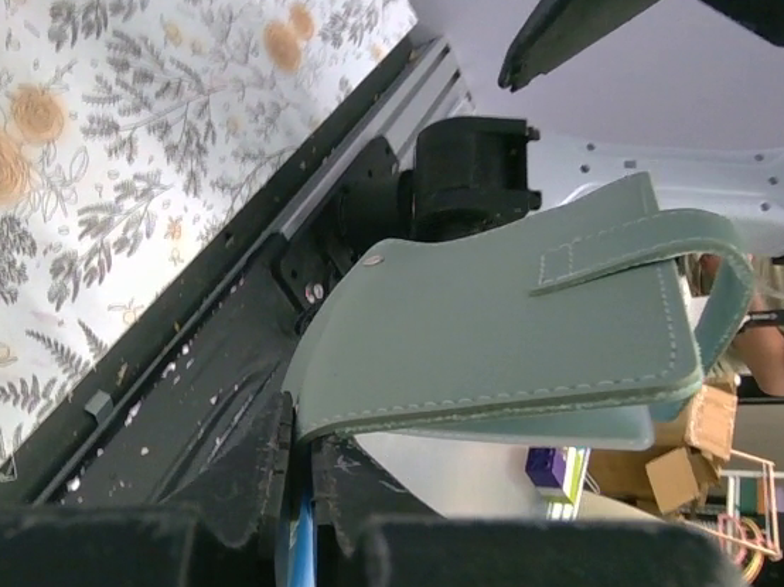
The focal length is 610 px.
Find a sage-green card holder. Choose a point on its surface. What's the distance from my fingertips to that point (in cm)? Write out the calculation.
Where the fingertips would meet: at (299, 404), depth ≈ 14.9 cm
Sage-green card holder: at (507, 335), depth ≈ 11.3 cm
Ahead = object depth - fingertip depth = 11.3 - 14.9 = -3.6 cm
Right of the fingertips ≈ 3.9 cm
Down from the fingertips ≈ -1.7 cm
Distance = sqrt(ahead^2 + right^2 + down^2) = sqrt((-3.6)^2 + 3.9^2 + (-1.7)^2) = 5.6 cm
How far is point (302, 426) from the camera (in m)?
0.118
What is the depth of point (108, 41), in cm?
35.3
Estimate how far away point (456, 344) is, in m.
0.117
